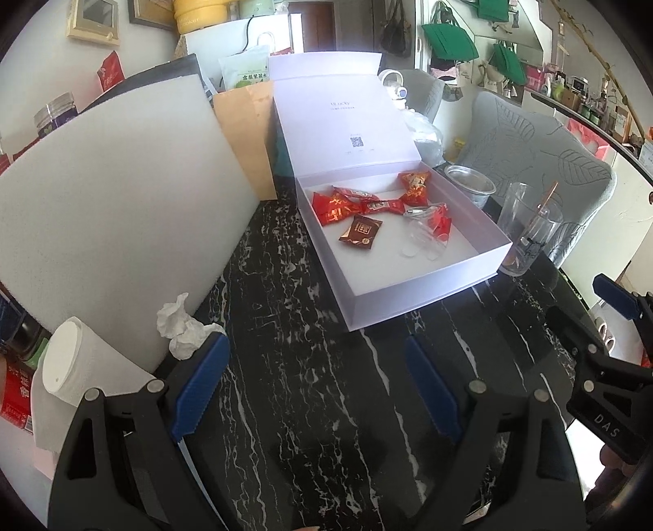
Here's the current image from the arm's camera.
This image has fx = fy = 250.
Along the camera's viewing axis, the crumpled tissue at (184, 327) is 0.223m out.
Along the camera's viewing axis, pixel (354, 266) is 0.304m out.
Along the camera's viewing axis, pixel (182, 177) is 0.242m out.
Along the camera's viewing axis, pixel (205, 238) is 0.282m out.
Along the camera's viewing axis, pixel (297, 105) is 0.369m out.
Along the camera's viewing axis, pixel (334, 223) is 0.358m out.
